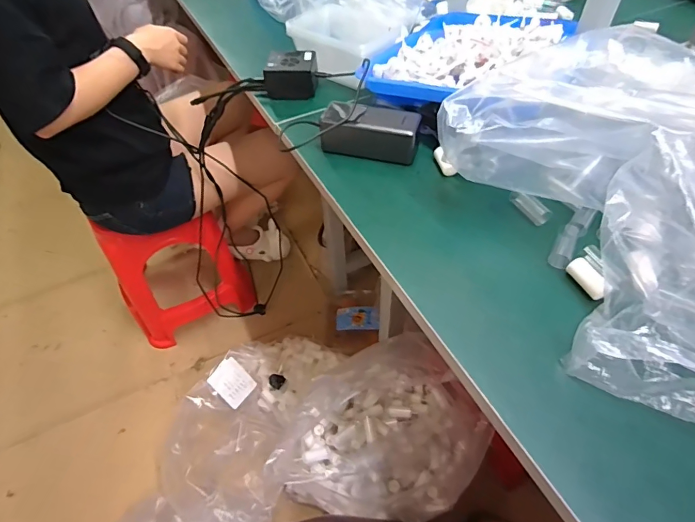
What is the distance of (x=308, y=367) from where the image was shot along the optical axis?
109.1 cm

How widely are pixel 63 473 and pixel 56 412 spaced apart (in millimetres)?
174

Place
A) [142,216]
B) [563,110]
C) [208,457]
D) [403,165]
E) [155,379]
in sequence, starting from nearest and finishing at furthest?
1. [563,110]
2. [403,165]
3. [142,216]
4. [208,457]
5. [155,379]

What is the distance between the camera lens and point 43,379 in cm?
118.0

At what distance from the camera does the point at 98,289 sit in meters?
1.33

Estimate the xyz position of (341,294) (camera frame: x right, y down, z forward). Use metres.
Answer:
(-0.018, 0.102, 1.239)

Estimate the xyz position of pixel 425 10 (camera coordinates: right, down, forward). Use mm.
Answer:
(151, -488, 798)

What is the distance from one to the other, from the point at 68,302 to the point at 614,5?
1538mm

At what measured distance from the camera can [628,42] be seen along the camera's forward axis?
0.42 metres

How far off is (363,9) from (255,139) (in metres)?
0.35

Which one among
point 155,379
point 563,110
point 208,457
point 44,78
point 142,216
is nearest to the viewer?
point 563,110

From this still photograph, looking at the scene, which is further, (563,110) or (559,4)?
(559,4)

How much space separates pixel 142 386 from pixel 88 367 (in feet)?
0.65

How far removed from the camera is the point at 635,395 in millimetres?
332

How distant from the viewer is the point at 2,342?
4.069 feet

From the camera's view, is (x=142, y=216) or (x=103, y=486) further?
(x=103, y=486)

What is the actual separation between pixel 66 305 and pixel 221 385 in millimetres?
684

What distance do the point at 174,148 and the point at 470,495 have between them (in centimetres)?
107.6

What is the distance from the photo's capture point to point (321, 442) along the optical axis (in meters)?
0.75

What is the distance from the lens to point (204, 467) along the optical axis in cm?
92.5

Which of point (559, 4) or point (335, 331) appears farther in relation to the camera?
point (335, 331)

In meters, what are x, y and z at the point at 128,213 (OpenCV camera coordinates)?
(-0.452, -0.099, 0.848)

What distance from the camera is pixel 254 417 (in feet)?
3.38
